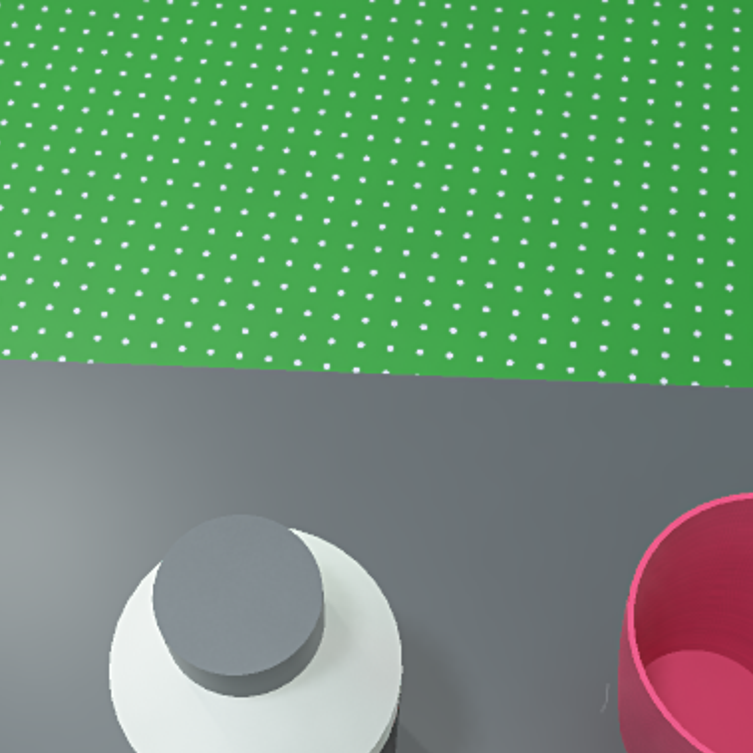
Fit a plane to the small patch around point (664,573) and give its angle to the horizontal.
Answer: 82°.
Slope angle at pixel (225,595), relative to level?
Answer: 0°.
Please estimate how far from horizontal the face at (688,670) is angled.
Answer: 0°.
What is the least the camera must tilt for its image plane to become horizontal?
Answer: 31°.
